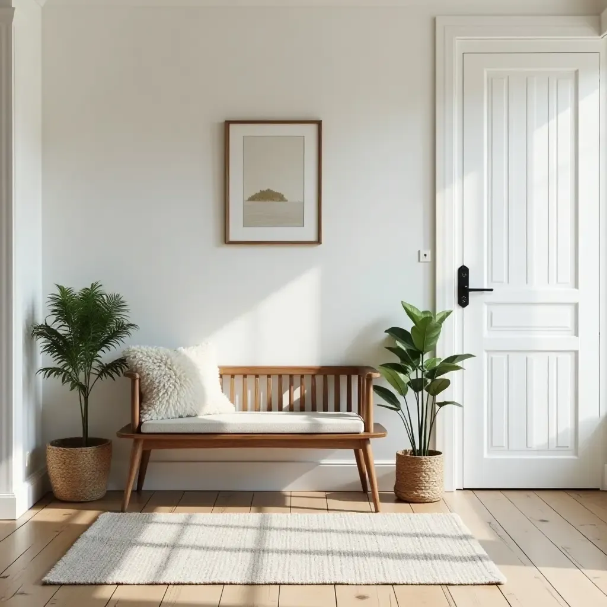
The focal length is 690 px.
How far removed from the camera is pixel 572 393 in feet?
12.5

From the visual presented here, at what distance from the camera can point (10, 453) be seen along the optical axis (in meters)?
3.33

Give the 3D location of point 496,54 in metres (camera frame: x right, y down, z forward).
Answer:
(1.05, -1.36, 3.79)

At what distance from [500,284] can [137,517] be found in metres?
2.23

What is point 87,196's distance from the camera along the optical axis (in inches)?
149

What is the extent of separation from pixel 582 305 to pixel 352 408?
4.54ft

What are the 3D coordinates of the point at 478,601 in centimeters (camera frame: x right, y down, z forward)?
(59, 101, 235)

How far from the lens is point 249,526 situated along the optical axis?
310cm

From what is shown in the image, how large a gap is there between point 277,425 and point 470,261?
141cm

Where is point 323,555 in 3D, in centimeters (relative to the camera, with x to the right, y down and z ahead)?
(8, 99, 273)

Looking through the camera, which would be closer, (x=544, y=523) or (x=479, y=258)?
(x=544, y=523)

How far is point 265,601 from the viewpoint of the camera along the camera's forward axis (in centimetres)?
235

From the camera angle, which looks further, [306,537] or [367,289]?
[367,289]

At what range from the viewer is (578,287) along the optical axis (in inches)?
150

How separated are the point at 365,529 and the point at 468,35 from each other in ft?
8.56

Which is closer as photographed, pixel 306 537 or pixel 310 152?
pixel 306 537

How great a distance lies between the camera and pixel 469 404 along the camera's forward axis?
382 centimetres

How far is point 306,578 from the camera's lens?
8.25 ft

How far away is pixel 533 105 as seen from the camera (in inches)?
150

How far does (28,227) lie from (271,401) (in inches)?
61.4

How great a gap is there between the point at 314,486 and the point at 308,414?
46 cm
